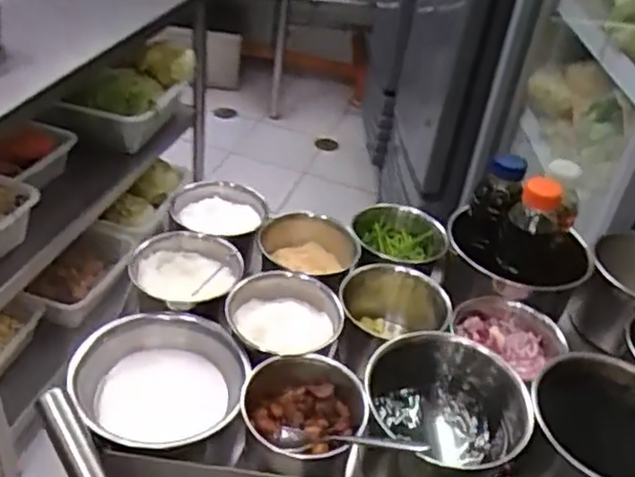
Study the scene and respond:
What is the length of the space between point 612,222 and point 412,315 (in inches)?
13.02

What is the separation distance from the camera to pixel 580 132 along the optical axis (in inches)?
41.62

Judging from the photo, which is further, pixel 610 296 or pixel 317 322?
pixel 610 296

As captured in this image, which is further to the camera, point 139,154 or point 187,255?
point 139,154

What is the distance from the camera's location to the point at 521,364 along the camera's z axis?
2.507 feet

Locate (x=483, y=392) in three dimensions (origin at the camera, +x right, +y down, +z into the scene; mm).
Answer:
(164, 152, 685)

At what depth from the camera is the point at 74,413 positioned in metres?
0.599

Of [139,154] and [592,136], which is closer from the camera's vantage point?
[592,136]

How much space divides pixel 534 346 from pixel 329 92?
2211 millimetres

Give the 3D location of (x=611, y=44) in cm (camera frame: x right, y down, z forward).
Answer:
(42.6, -28.1, 101.1)

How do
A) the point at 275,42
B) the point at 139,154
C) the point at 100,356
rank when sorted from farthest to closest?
the point at 275,42 → the point at 139,154 → the point at 100,356

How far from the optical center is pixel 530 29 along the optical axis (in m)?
1.289

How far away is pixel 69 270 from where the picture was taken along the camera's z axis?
167.3 cm

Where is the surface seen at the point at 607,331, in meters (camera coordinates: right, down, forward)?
(0.361, 0.115, 0.865)

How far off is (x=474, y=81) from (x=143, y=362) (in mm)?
952

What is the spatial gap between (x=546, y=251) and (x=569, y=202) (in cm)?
7.5

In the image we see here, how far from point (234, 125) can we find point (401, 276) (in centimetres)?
200.6

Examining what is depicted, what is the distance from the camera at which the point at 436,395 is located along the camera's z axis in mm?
723

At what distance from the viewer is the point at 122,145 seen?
5.438 ft

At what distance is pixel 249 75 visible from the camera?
2.643 m

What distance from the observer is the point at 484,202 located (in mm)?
821

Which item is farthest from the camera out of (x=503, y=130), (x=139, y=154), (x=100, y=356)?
(x=139, y=154)

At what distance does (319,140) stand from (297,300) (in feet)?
5.850
